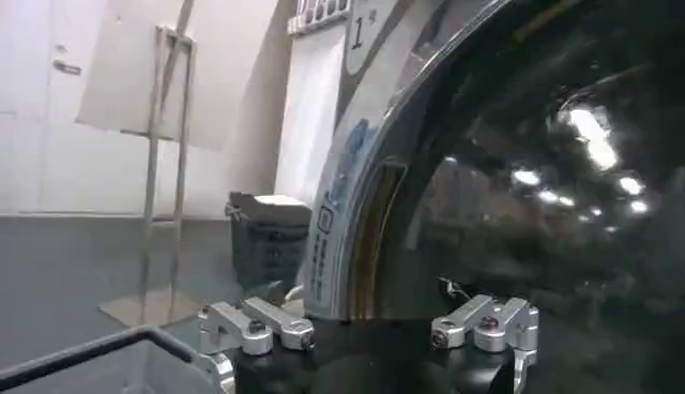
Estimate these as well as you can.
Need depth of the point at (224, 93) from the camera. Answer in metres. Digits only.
1.43
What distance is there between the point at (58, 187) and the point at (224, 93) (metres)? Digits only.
2.00
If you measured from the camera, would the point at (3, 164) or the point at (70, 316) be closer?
point at (70, 316)
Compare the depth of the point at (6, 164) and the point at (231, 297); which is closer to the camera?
point at (231, 297)
